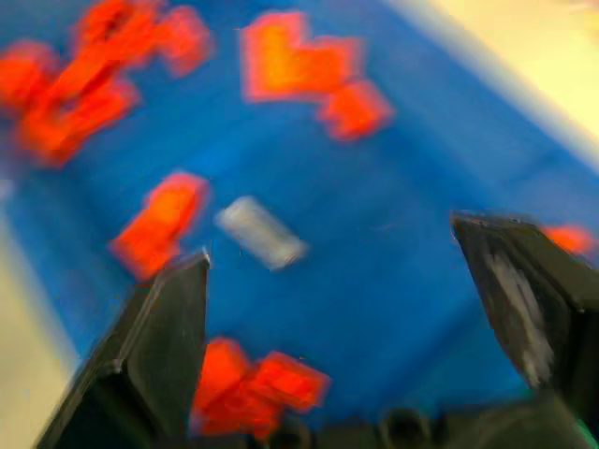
Of the spot at pixel (562, 344) and the spot at pixel (265, 339), the one in front from the camera's view is the spot at pixel (562, 344).
Looking through the camera, the spot at pixel (258, 44) is about 9.8 inches away.
Measured from the camera, the spot at pixel (487, 260) is 3.4 inches away.
Going straight from the spot at pixel (265, 339) to the spot at pixel (273, 267) covers 1.5 inches.
In this image, the depth of the spot at pixel (218, 158) is roughly 8.7 inches.
From the viewpoint of this photo, the spot at pixel (302, 181) is 8.8 inches away.
